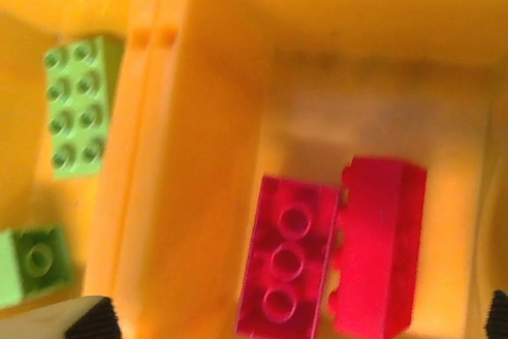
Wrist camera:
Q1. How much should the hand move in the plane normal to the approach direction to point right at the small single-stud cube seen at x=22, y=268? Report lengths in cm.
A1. In gripper coordinates, pointing the fingers straight at the small single-stud cube seen at x=22, y=268 calls for a shift of 12.3 cm to the left and 4.7 cm down.

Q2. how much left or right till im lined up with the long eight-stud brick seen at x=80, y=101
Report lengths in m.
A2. I'd say 0.102 m to the left.

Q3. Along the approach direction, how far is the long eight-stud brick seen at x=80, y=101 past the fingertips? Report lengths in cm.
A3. The long eight-stud brick seen at x=80, y=101 is 11.1 cm ahead.

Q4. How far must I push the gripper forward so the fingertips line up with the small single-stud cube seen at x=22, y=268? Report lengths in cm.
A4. 7.2 cm.

